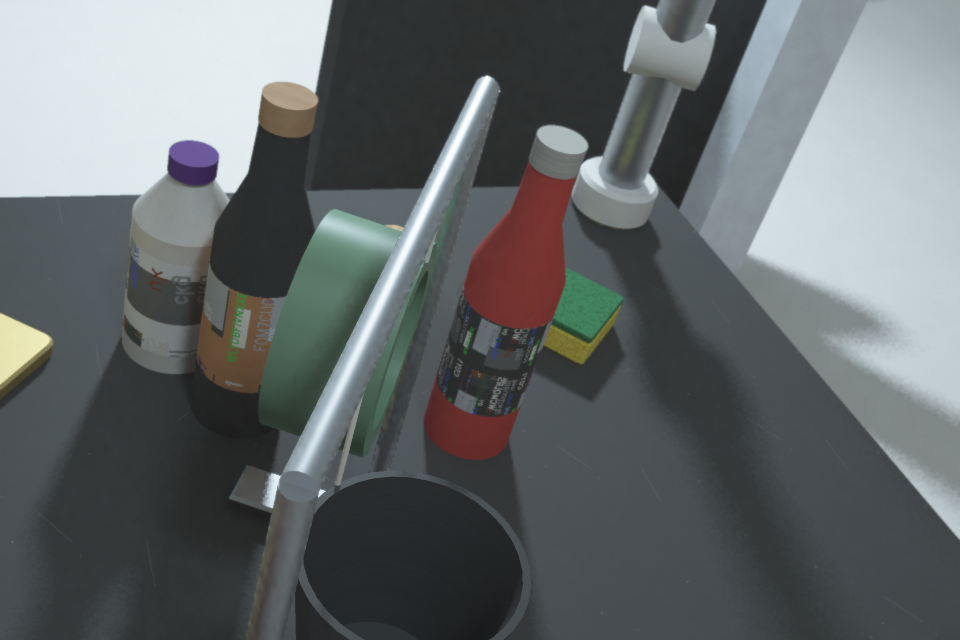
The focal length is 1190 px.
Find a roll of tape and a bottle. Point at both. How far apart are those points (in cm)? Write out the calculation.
Roll of tape: at (328, 325), depth: about 48.6 cm
Bottle: at (506, 307), depth: about 71.2 cm
Gap in the image plane: about 7.9 cm
Depth gap = 71.2 - 48.6 = 22.6 cm
Straight-line distance = sqrt(gap in the image plane^2 + depth gap^2) = sqrt(7.9^2 + 22.6^2) = 23.9 cm
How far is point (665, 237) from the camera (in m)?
1.07
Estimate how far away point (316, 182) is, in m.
1.90
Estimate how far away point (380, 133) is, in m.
1.88
